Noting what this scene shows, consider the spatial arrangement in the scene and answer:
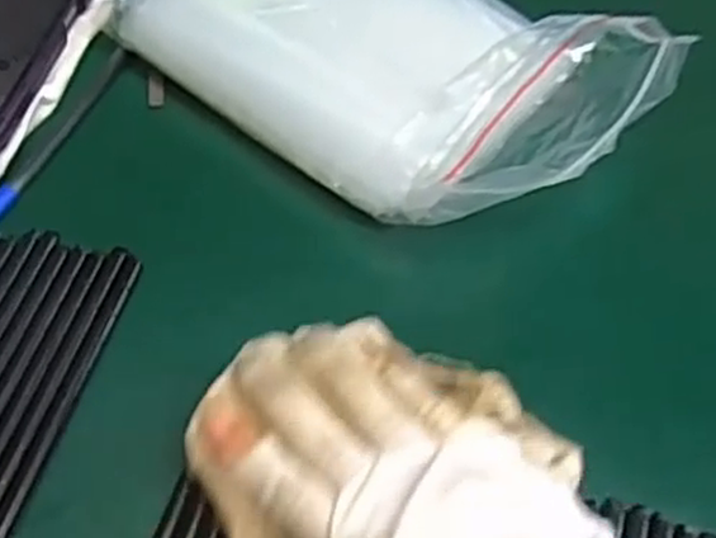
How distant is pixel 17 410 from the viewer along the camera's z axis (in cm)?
32.3

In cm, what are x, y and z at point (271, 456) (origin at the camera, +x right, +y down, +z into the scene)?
(-2.8, 6.2, 29.1)

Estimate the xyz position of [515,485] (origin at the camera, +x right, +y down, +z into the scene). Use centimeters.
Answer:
(4.6, 6.6, 27.7)

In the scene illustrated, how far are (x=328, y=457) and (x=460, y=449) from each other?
0.041 metres

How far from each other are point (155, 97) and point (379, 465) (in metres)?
0.239

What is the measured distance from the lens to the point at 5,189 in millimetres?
388

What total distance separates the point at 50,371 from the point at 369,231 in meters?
0.154

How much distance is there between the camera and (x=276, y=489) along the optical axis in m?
0.282

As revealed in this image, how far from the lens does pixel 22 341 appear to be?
0.342 meters

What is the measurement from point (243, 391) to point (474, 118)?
14.8 cm

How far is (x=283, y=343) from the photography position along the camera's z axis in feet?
1.098

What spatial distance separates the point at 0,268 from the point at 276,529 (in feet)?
0.565

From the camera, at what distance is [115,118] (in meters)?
0.432

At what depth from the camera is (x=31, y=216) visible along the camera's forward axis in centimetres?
38.4

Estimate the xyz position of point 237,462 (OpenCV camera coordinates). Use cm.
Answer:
(-4.0, 6.4, 29.2)

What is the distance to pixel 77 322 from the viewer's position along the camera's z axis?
13.78 inches

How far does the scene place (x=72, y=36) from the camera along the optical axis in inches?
17.78
